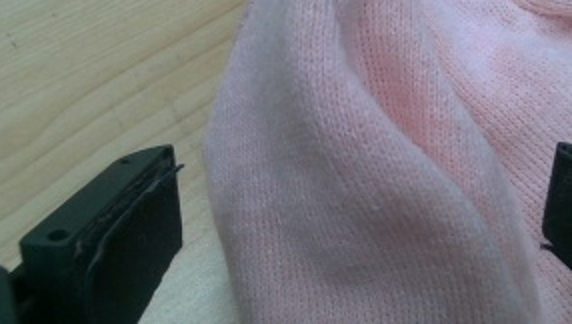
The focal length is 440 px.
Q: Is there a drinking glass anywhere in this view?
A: No, there isn't one.
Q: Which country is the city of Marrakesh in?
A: Morocco
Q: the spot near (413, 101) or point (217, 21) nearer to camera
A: That would be the spot near (413, 101).
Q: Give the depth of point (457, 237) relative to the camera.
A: Roughly 9.5 centimetres.
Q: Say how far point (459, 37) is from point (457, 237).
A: They're about 8.1 centimetres apart.
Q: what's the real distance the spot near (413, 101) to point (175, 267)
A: That's roughly 8.9 centimetres.
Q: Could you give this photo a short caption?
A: Pink knitted fabric between gripper fingers
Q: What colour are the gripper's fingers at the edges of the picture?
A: The gripper's fingers are black.
